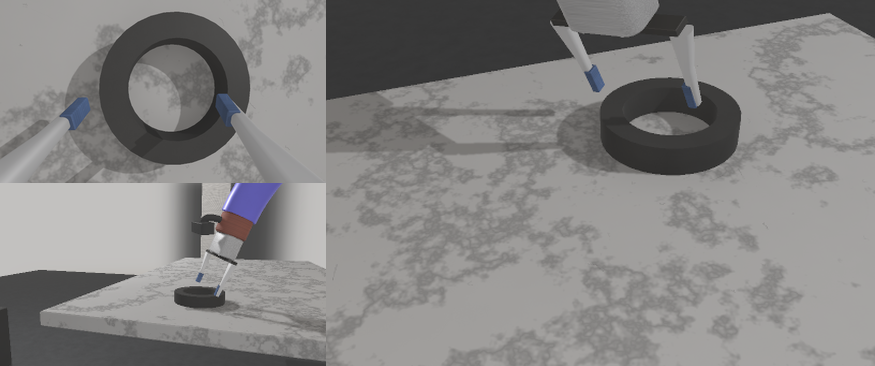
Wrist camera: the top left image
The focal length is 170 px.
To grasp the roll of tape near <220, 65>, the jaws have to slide right.
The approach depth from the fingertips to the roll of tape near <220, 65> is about 2.8 centimetres.
